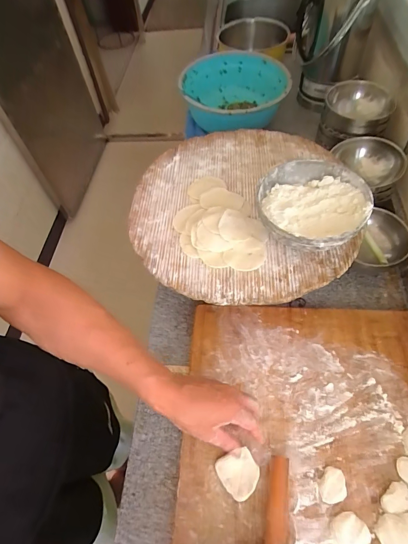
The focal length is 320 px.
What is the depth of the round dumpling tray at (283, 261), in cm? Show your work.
Endpoints: (128, 229), (362, 229)
Actual span ≈ 43.4 cm
Apparent span = 362 - 128 = 234 px
Distance from the camera = focal length · actual span / apparent span = 320 · 43.4 / 234 = 59.4 cm
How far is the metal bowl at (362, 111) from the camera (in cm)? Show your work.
Endpoints: (323, 107), (395, 107)
Actual span ≈ 15.6 cm
Apparent span = 395 - 323 = 72 px
Distance from the camera = focal length · actual span / apparent span = 320 · 15.6 / 72 = 69.3 cm
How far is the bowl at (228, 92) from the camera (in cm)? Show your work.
Endpoints: (179, 87), (291, 87)
Actual span ≈ 30.7 cm
Apparent span = 291 - 179 = 112 px
Distance from the camera = focal length · actual span / apparent span = 320 · 30.7 / 112 = 87.7 cm
